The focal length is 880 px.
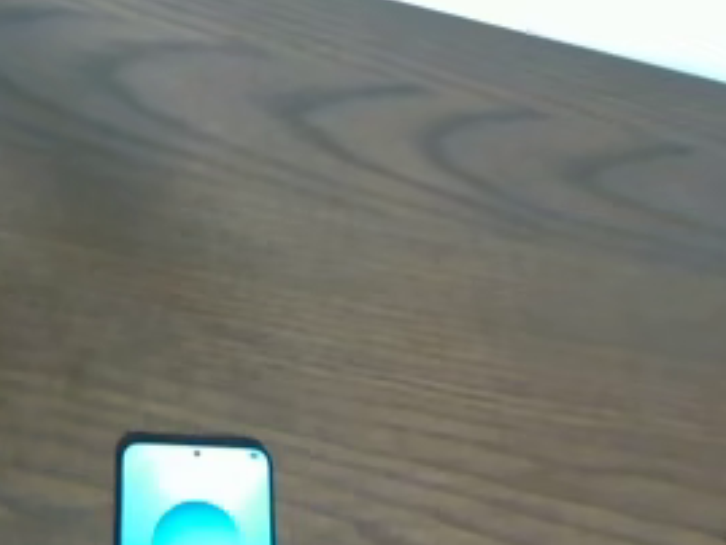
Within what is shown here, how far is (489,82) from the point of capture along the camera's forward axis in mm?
608

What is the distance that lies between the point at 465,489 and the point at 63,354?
0.222 metres

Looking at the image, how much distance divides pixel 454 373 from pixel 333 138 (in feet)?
0.508

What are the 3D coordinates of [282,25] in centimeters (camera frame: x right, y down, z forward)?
(-5.2, -15.1, 55.4)

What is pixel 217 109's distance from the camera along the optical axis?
0.507 metres

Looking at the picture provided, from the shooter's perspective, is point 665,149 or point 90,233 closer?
point 90,233

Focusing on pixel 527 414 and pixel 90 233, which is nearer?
pixel 90 233

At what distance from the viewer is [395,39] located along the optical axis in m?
0.589

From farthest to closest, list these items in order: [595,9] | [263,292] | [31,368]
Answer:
[595,9]
[263,292]
[31,368]

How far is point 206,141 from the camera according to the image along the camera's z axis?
495 millimetres

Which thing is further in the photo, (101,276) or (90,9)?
(90,9)

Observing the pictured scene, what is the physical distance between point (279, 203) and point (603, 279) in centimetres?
21.2

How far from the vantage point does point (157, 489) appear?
0.396 metres

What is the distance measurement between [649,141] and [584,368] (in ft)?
0.617

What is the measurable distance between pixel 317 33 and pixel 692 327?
0.296m

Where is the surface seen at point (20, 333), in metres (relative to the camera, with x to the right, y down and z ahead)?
(-0.166, 0.029, 0.404)

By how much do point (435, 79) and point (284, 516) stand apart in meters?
0.303

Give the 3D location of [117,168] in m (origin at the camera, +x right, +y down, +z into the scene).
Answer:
(-0.133, -0.057, 0.464)

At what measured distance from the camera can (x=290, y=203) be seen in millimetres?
502

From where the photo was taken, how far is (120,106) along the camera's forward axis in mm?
481

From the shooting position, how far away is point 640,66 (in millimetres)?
678

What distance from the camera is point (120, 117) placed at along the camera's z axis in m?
0.478

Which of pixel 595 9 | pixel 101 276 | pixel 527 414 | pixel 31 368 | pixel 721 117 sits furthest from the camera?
pixel 721 117
